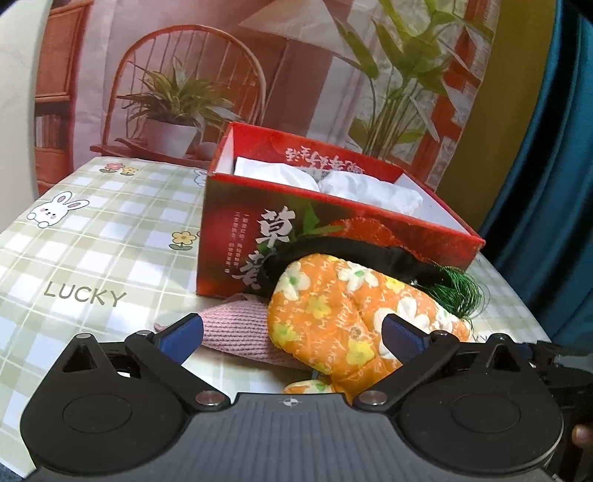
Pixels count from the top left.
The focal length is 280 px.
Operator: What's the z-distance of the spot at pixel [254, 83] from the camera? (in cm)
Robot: Approximately 53.0 centimetres.
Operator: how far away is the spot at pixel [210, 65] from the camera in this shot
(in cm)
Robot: It's about 49.6 centimetres away.
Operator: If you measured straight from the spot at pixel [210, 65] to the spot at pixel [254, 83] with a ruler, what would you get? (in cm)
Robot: I'd say 11.0 centimetres.
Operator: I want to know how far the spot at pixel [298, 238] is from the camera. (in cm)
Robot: The depth is 23.1 centimetres.
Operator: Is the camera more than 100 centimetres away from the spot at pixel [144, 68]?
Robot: no
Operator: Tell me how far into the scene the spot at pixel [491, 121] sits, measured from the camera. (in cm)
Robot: Roughly 56.5 centimetres.
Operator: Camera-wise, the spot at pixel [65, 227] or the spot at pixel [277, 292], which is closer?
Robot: Pretty sure it's the spot at pixel [277, 292].
